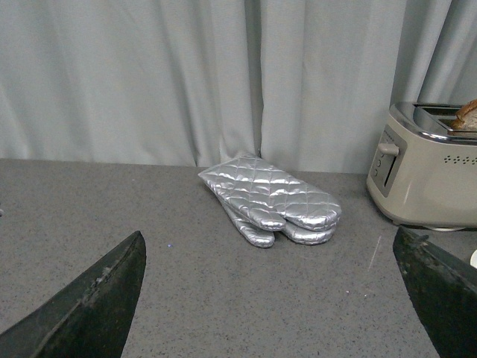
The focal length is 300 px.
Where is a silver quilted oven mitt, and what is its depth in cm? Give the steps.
Location: (261, 195)
Edge pixels: (201, 172), (328, 238)
Span in the image = sqrt((328 - 201)^2 + (238 - 172)^2) = 143 px
Physical span: about 27.8 cm
Depth = focal length * physical span / span in the image = 300 * 27.8 / 143 = 58.3 cm
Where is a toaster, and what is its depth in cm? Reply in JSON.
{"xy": [421, 180], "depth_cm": 48.0}
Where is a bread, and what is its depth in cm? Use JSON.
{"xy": [466, 121], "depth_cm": 46.7}
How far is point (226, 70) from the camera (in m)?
0.573
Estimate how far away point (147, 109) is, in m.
0.640
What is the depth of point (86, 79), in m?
0.608
